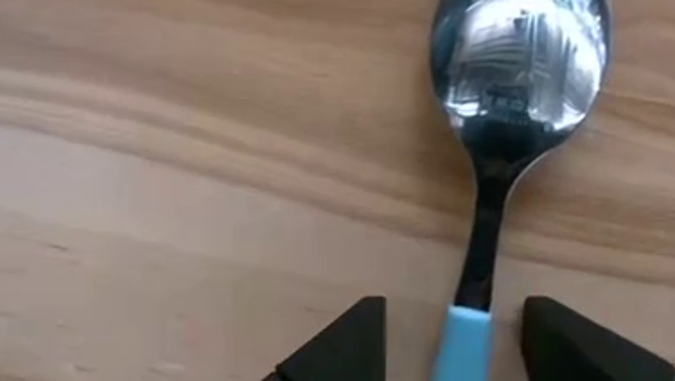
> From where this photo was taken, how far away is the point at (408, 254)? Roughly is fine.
Around 11 cm.
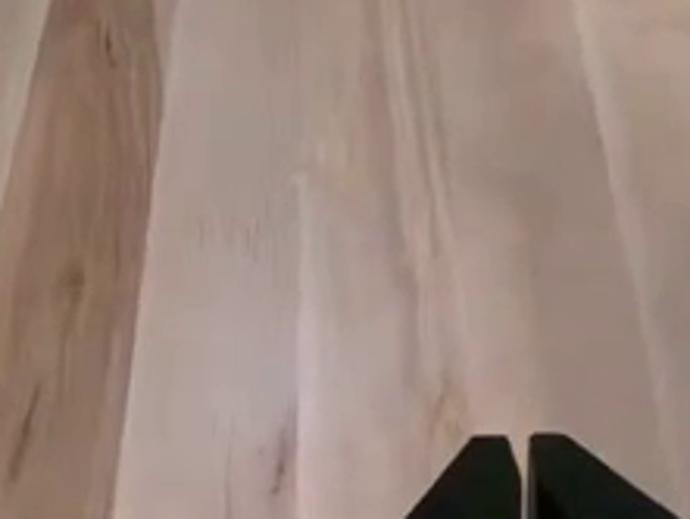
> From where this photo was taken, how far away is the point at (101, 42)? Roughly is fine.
Around 35 cm.
